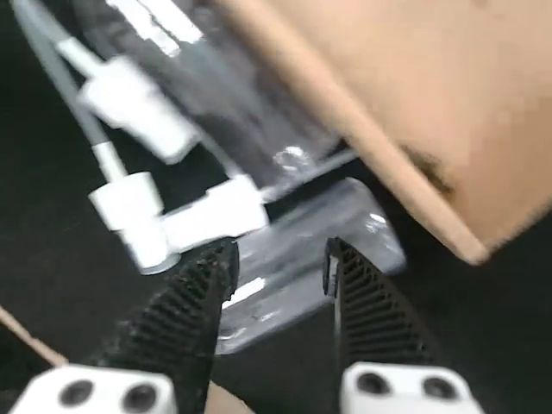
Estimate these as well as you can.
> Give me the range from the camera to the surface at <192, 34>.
Around 147 millimeters
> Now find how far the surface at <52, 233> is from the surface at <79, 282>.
Around 27 millimeters
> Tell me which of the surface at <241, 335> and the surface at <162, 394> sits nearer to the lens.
The surface at <162, 394>
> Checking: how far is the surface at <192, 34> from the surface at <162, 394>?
Around 124 millimeters
